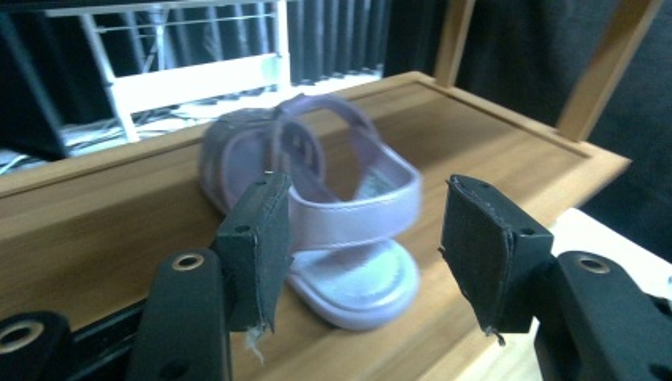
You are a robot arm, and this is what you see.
Question: What's the difference between how far the point at [154, 46] is and how far the point at [488, 159] is from the camera?
Answer: 159.3 cm.

Question: how far apart the point at [154, 46] and the point at [344, 27]
Answer: I get 116.0 cm.

Question: what depth is the point at [344, 27] at
Answer: Depth: 226.8 cm.

Question: Which would the camera see as farther away: the point at [162, 329] or the point at [16, 261]?
Answer: The point at [16, 261], it's more distant.

Question: From this vantage point, how far off is the point at [553, 140]?
Answer: The camera is 28.7 cm from the point at [553, 140].

Question: 10 cm — is the point at [339, 159] closer than that to the camera?
Answer: nope

Question: How distant is the point at [339, 159] from the point at [162, 329]?
Answer: Best guess: 21.9 cm.

